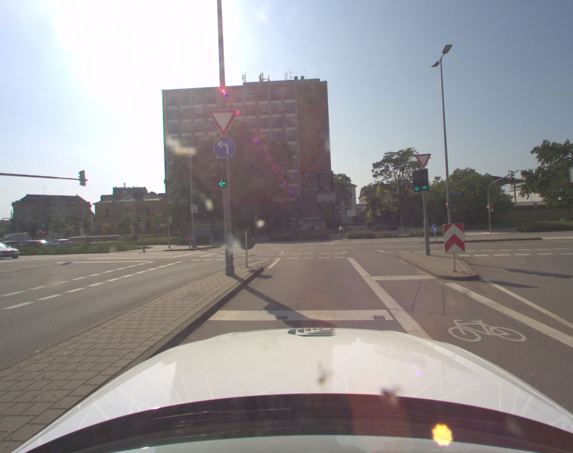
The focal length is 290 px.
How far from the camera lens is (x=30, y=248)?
3324 cm

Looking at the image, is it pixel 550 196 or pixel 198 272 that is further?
pixel 550 196

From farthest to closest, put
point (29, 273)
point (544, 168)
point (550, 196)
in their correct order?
point (550, 196)
point (544, 168)
point (29, 273)

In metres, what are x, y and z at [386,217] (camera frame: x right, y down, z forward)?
(22.54, -2.08, 63.31)

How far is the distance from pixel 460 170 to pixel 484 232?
10196mm

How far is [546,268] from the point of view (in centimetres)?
765

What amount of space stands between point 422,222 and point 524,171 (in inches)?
610

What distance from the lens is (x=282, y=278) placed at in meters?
7.92

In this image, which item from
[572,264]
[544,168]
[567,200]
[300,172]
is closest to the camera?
[572,264]

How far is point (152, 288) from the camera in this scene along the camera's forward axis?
7528 millimetres

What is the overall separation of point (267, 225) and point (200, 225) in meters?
17.2

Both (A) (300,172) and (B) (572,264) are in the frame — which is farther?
(A) (300,172)

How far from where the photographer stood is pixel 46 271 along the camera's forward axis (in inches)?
545

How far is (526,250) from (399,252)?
193 inches

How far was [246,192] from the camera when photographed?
4643 cm

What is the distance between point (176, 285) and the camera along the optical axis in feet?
25.2

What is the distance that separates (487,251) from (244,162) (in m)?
41.9

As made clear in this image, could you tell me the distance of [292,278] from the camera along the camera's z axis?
312 inches

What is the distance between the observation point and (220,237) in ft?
162

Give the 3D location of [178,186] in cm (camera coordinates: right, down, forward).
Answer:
(-1691, -624, 4664)

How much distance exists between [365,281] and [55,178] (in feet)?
74.5

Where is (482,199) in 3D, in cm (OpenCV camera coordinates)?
(2338, -317, 3256)

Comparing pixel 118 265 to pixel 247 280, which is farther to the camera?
pixel 118 265
